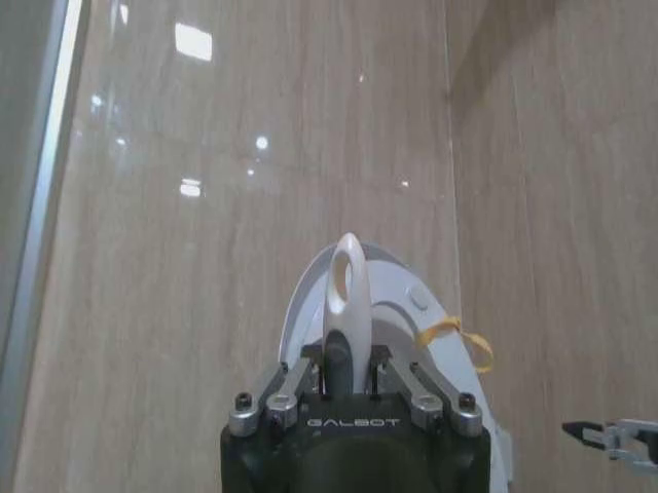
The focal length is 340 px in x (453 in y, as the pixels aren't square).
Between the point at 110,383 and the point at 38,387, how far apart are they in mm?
108

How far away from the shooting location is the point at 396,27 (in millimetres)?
1152

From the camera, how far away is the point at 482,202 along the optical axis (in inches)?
39.85

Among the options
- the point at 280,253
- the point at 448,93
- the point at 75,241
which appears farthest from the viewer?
the point at 448,93

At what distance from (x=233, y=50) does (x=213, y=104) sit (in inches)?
5.52

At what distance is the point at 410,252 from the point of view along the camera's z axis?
1.01m

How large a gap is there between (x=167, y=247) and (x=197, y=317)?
0.14 metres

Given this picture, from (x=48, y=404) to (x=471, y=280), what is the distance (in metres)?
1.05

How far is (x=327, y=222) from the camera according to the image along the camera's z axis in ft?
3.02

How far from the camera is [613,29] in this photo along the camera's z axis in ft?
2.33

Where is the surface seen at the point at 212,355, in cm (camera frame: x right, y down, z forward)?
(-25.4, 17.1, 72.8)

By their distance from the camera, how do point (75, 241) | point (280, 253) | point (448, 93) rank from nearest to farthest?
point (75, 241) < point (280, 253) < point (448, 93)

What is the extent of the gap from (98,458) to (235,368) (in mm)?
268

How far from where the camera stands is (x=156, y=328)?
69.5 cm

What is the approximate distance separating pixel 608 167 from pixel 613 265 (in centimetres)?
15.7

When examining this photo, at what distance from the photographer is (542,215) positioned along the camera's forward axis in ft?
2.71

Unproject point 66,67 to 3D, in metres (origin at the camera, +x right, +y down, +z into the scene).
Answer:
(-0.559, -0.296, 0.710)

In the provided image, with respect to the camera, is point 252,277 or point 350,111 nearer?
point 252,277

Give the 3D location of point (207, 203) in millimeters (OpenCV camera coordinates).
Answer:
(-290, -85, 795)

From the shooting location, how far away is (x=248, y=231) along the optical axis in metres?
0.82

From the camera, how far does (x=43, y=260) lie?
63.1 cm

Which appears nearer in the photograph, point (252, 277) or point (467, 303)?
point (252, 277)

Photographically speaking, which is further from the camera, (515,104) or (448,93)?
(448,93)
